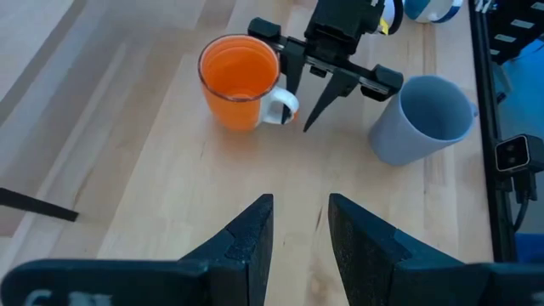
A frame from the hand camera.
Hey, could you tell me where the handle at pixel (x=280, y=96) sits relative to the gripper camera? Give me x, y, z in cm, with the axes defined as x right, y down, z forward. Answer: [0.7, -6.7, 30.9]
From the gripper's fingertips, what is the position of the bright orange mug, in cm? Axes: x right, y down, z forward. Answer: [-5.2, -12.9, 21.3]
